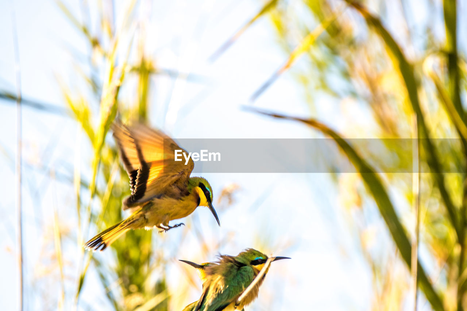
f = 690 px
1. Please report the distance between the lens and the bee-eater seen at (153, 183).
Maybe 76.3 centimetres.
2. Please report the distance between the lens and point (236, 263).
Maybe 80.3 centimetres.
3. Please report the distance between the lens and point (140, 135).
Maybe 70.2 centimetres.
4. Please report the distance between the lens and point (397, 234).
Maybe 69.2 centimetres.
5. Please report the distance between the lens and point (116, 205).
Maybe 100.4 centimetres.
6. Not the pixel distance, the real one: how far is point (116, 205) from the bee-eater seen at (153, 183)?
About 25.8 centimetres.
